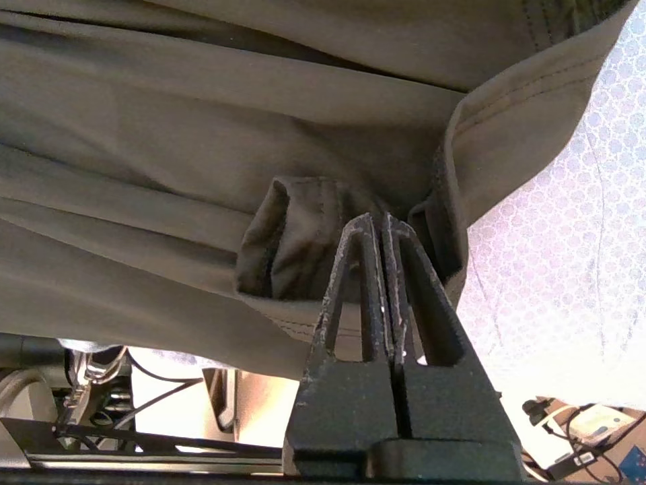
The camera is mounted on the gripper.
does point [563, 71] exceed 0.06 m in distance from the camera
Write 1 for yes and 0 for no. 1
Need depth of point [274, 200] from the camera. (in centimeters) That's 16.4 cm.
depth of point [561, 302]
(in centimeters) Roughly 22.4 cm from the viewpoint.
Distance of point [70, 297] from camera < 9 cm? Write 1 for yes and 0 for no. 0
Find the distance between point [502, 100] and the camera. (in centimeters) It's 14.7 cm away.
